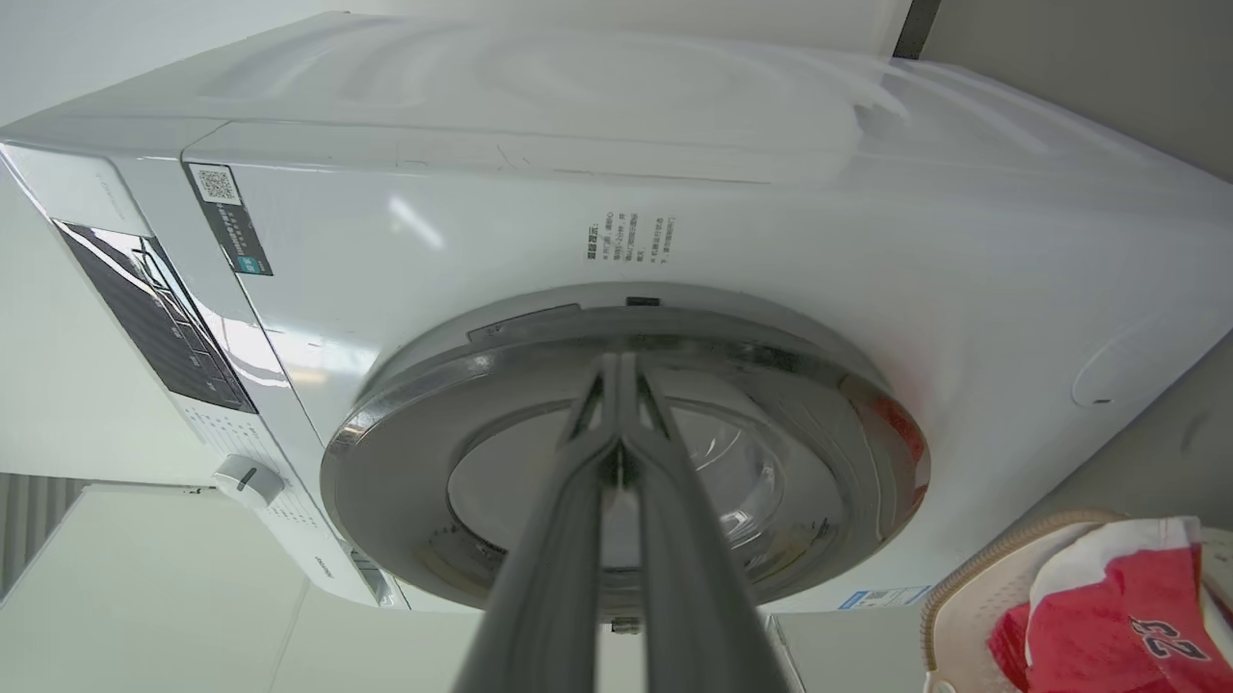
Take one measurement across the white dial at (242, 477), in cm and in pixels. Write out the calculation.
True span ~ 4.9 cm
Edge pixels: (222, 465), (274, 497)
Span in the image = sqrt((274 - 222)**2 + (497 - 465)**2) = 61 px
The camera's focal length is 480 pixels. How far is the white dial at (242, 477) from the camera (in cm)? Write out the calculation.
Depth = focal length * true span / span in the image = 480 * 4.9 / 61 = 38.6 cm
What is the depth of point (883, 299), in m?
0.297
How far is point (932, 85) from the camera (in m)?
0.556
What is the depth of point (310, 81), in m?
0.306
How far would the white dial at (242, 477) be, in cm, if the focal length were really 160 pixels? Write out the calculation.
Depth = focal length * true span / span in the image = 160 * 4.9 / 61 = 12.9 cm
